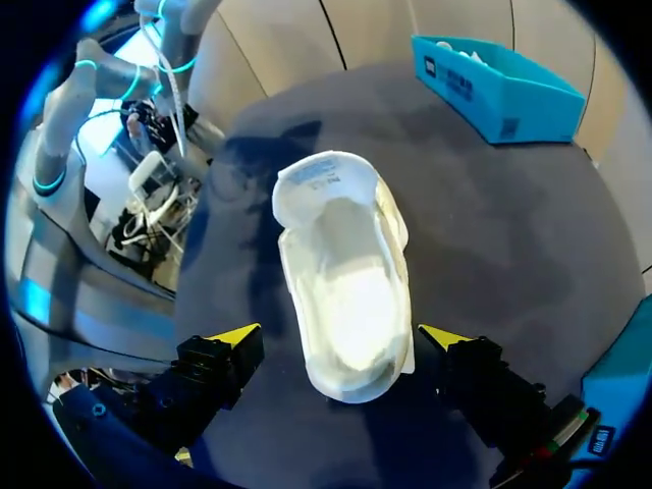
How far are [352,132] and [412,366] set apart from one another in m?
0.399

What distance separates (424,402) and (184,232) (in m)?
2.239

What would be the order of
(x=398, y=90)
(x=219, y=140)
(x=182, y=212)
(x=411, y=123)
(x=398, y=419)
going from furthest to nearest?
(x=182, y=212) > (x=219, y=140) > (x=398, y=90) > (x=411, y=123) > (x=398, y=419)

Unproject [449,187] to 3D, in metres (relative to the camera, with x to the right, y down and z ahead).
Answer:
(0.156, -0.089, 0.268)

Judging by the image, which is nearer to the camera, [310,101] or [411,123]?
[411,123]

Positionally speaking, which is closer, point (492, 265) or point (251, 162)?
point (492, 265)

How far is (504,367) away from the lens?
0.055 metres

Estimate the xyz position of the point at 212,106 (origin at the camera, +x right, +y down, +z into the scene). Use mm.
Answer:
(-1139, -1286, 1335)

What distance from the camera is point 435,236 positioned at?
245 millimetres

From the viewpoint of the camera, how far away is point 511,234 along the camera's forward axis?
0.702 feet

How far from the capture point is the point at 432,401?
0.169 metres

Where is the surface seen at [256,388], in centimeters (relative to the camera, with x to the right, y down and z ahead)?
(-10.9, 17.9, 22.0)

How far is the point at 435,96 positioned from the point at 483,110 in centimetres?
18.3

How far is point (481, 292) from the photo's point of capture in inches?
7.93

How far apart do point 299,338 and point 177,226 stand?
7.381 feet

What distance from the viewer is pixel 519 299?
182 millimetres

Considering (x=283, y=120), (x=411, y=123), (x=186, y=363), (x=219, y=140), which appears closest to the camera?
(x=186, y=363)

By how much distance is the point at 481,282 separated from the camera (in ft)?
0.676

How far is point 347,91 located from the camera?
1.579 ft

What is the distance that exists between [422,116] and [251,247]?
408 mm

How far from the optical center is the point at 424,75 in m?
0.394

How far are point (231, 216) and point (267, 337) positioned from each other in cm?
23.9

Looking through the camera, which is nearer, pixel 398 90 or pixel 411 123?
pixel 411 123
